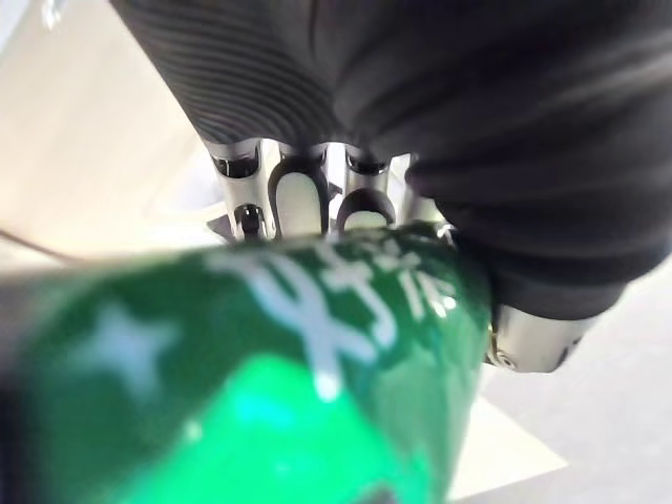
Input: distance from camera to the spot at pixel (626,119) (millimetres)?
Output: Approximately 45 mm
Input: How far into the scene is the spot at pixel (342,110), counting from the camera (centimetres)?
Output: Approximately 7.1 cm
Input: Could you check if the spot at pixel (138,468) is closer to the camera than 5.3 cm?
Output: Yep
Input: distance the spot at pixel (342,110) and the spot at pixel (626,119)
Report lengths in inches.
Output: Approximately 2.0 in
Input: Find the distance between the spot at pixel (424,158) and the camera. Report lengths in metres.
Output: Approximately 0.063 m
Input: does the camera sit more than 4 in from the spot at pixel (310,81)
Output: Nope
